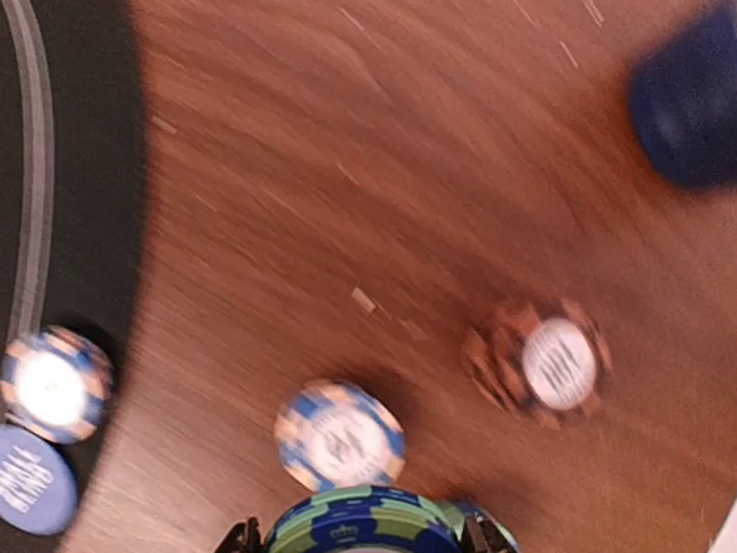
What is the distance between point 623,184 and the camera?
21.1 centimetres

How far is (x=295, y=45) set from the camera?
193 millimetres

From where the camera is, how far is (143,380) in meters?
0.180

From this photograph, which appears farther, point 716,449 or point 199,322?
point 716,449

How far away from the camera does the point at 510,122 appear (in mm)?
204

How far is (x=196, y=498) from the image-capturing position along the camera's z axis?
0.593ft

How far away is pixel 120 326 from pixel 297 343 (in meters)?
0.070

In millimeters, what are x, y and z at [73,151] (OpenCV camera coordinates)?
(-120, -51, 177)

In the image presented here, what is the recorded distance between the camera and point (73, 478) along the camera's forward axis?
0.558 ft

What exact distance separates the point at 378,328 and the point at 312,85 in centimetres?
10.1

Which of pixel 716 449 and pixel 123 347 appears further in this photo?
pixel 716 449

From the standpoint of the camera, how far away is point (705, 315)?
21.5cm

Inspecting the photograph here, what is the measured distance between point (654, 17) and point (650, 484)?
0.245 metres

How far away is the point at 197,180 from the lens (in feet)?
0.612

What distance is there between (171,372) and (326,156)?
0.104 metres

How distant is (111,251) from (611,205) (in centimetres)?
21.4

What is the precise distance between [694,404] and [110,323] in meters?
0.272

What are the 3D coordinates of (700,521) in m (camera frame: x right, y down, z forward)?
(0.184, 0.134, 0.213)

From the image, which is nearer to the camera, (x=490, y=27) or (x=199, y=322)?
(x=199, y=322)

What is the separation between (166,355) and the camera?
0.182m

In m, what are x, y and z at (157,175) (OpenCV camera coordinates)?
(-0.083, -0.040, 0.184)
